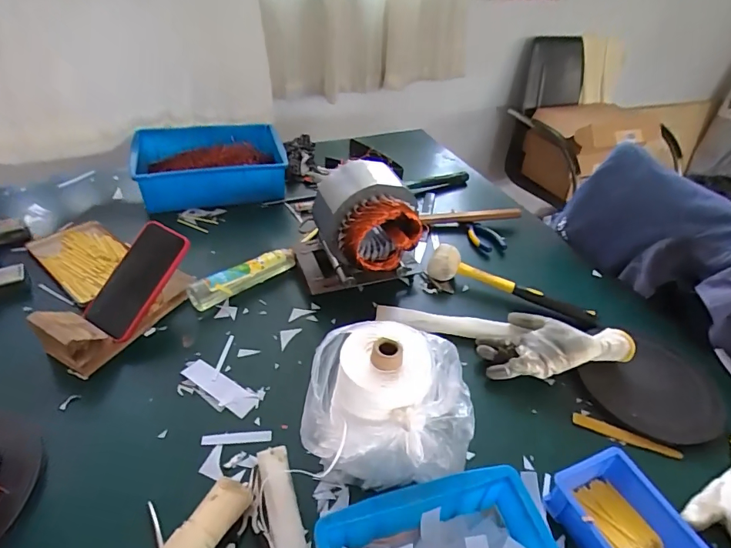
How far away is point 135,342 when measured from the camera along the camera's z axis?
59.0cm

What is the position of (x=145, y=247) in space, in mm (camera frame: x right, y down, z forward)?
(-756, -91, 1491)

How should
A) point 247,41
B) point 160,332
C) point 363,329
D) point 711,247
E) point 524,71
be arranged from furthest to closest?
point 524,71 → point 247,41 → point 711,247 → point 160,332 → point 363,329

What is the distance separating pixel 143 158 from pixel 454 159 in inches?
28.25

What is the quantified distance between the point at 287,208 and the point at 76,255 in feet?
1.18

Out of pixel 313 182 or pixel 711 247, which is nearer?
pixel 711 247

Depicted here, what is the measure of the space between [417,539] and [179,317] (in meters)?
0.43

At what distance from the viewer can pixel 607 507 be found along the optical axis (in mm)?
476

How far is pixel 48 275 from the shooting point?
661 mm

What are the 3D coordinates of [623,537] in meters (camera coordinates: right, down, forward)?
(0.267, 0.273, 0.451)

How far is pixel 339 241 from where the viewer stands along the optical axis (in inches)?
24.49

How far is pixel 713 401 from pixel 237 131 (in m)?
0.90

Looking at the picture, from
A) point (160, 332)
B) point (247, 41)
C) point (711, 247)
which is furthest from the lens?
point (247, 41)

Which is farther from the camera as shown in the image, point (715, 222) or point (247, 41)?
point (247, 41)

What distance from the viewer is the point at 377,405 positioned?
1.326 feet

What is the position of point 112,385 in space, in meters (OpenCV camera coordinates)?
(-0.319, 0.141, 0.546)

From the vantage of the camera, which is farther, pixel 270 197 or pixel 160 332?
pixel 270 197

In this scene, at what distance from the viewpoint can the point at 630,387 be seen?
60.7 cm

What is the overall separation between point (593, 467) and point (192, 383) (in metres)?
0.48

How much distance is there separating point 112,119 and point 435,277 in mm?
680

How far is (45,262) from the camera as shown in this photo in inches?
26.54

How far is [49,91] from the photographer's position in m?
0.77

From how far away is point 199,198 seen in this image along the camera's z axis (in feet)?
2.63
